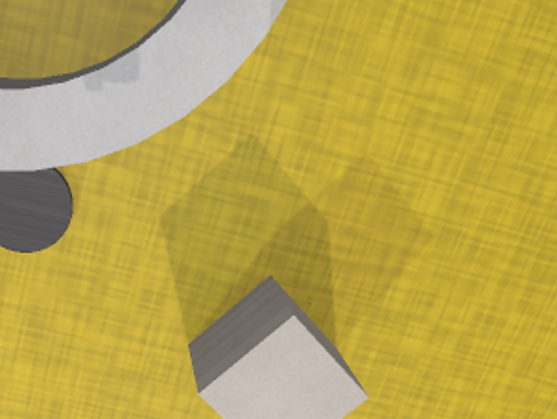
What's the range from the camera to the block at (273, 373)?
Options: 0.244 metres | 0.142 metres | 0.419 metres
0.142 metres
In this picture, how far from the camera is the coin at (23, 207)?
Options: 0.146 metres | 0.226 metres
0.146 metres
how far away is the coin at (23, 207) from the spot at pixel (535, 163)
Options: 0.267 metres | 0.105 metres | 0.426 metres | 0.167 metres
0.105 metres
Please report the distance between the lens and the spot at pixel (58, 233).
Options: 0.149 metres | 0.251 metres | 0.425 metres | 0.088 metres
0.149 metres
Quick one: depth of the spot at pixel (482, 340)?
Options: 0.176 metres | 0.325 metres | 0.095 metres
0.176 metres
What's the z-distance of the spot at pixel (264, 403) from the camera?
Options: 0.272 metres | 0.519 metres | 0.143 metres | 0.990 metres
0.143 metres
